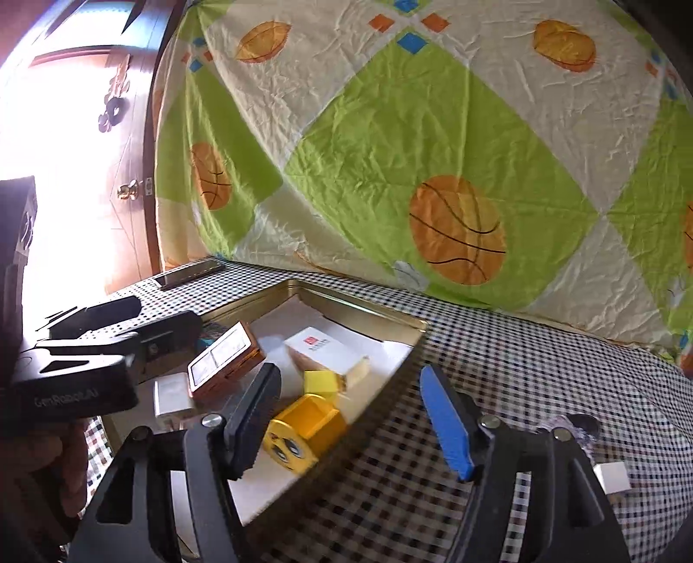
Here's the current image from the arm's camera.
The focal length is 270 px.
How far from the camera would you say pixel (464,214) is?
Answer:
I'd say 34.5 centimetres.
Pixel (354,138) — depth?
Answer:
Pixel (354,138) sits about 36.0 centimetres away.
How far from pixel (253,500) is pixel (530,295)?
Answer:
My estimate is 42.8 centimetres.
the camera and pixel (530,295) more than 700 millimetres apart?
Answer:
No
